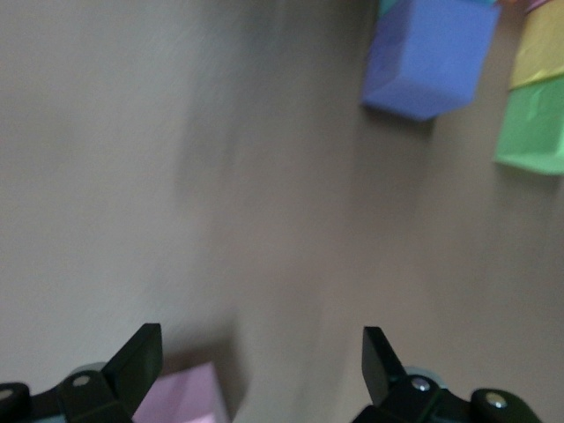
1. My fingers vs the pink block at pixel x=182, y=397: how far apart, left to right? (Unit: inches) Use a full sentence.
Laterally, the pink block at pixel x=182, y=397 lies away from the gripper tips by 2.4 inches to the left.
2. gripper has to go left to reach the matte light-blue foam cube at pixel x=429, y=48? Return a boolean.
false
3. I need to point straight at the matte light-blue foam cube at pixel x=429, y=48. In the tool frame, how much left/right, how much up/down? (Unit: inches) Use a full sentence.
The alignment correction needed for the matte light-blue foam cube at pixel x=429, y=48 in the tool frame is 4.0 inches to the right and 6.4 inches up.
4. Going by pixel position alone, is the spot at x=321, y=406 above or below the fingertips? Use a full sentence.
The spot at x=321, y=406 appears below the fingertips in the photo.
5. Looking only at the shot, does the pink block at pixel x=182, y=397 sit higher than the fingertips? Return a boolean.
False.
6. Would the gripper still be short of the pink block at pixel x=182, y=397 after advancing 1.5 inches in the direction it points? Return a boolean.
true
